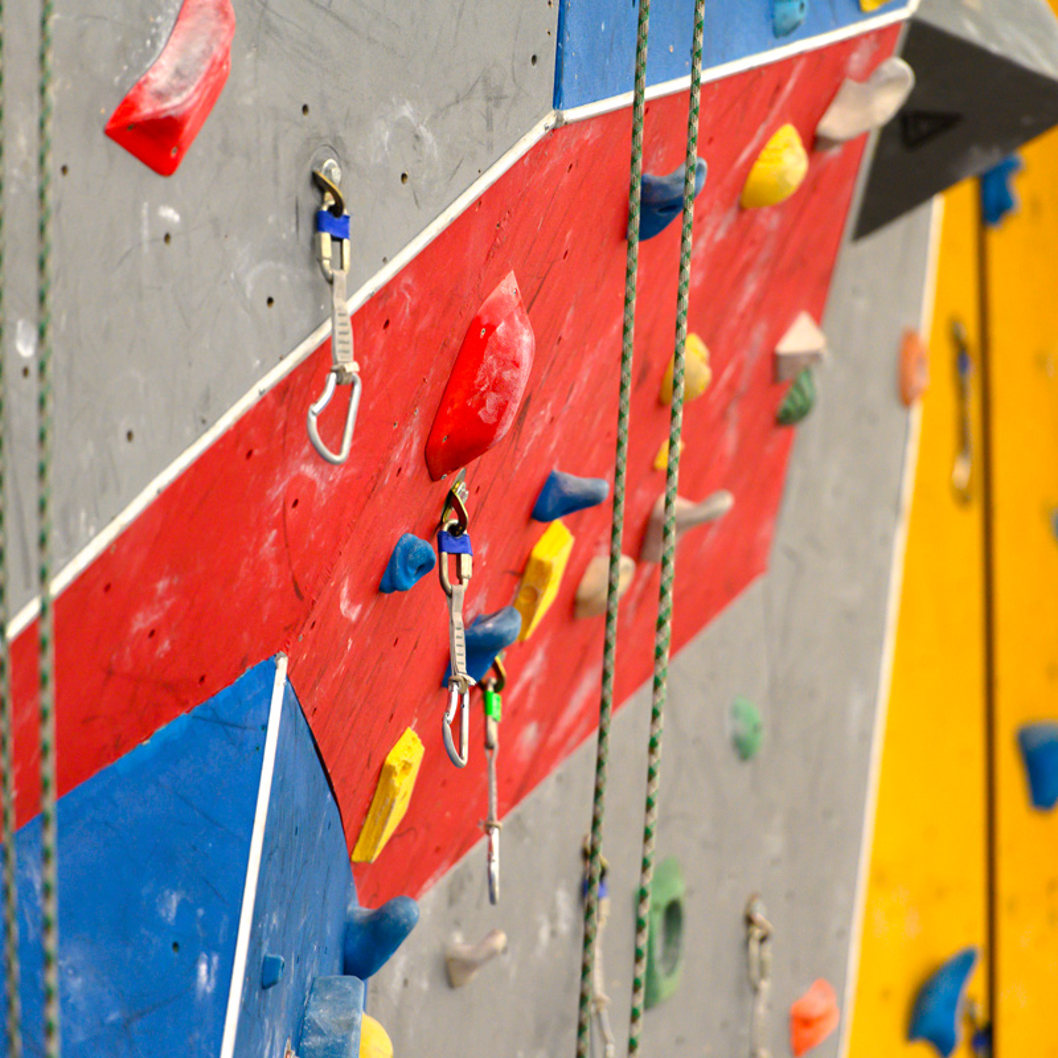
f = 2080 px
Operator: How far is the red climbing hold seen at column 484, row 381 from me, looking through this camera? No need to be exact.
Robot: ~1.9 m.
Operator: depth of the white climbing hold seen at column 866, row 102
No need to be exact.
Robot: ~2.3 m.
Operator: Camera-to-green climbing hold seen at column 665, row 933 range? No need to be exact.
Robot: ~2.6 m.
Operator: how far away is the yellow climbing hold seen at column 390, row 798 from the camera in this shot
No need to be exact.
Robot: ~1.9 m.
